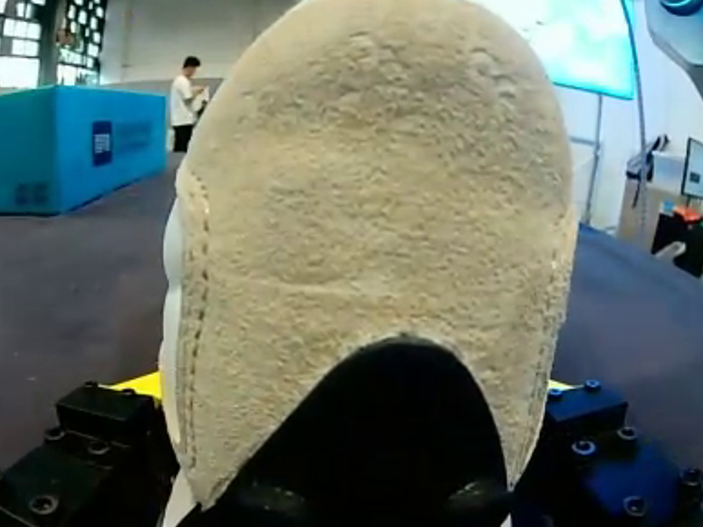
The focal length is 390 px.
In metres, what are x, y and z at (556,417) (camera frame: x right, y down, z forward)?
(0.044, 0.034, 0.070)

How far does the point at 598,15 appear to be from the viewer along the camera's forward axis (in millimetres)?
1394

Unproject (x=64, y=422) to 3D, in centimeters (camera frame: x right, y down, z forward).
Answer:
(-5.9, 3.5, 5.9)

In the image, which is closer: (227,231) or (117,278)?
(227,231)

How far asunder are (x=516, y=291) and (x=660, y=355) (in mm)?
197

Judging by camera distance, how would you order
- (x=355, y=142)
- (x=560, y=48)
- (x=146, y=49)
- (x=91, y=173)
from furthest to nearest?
(x=146, y=49) → (x=560, y=48) → (x=91, y=173) → (x=355, y=142)

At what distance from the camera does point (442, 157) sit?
0.049m

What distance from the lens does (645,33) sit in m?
2.020

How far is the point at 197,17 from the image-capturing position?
5.148 m

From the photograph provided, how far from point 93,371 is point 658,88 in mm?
3488

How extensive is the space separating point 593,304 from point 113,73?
23.963 feet

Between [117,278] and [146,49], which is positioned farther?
[146,49]

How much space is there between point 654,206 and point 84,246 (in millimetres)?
2894

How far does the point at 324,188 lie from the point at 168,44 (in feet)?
23.050

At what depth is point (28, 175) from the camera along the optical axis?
295 mm

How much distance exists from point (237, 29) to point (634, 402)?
688.9 cm

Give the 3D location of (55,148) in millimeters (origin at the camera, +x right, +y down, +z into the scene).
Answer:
(-305, -109, 295)

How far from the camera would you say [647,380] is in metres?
0.145

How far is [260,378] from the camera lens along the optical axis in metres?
0.052

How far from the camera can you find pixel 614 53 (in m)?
1.434

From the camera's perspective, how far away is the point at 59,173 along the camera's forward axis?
308 mm

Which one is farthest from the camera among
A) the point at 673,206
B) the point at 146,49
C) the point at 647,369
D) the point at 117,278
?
the point at 146,49

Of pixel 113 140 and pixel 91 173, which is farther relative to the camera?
pixel 113 140
